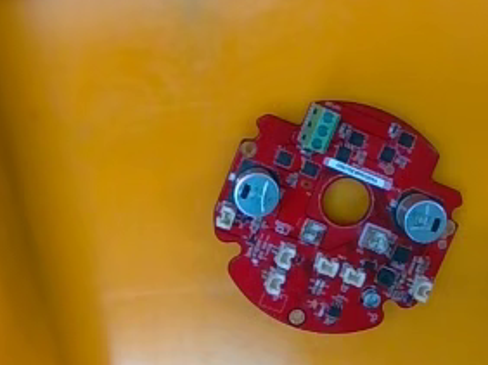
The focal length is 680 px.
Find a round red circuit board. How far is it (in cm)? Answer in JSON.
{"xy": [276, 191], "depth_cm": 25.4}
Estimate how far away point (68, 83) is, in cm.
25.3
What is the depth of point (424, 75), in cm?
25.6
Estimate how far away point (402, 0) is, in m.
0.25
